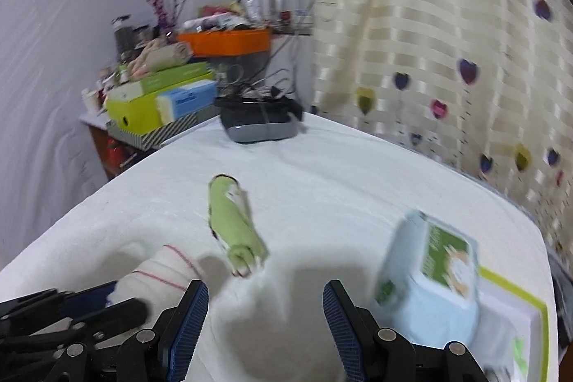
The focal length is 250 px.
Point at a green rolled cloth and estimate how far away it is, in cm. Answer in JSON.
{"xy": [234, 230], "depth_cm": 22.7}
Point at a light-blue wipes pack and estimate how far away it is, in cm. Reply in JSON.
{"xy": [429, 275], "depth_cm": 16.0}
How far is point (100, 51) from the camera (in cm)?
71.4
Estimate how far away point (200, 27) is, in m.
0.588
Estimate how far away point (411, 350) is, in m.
0.064
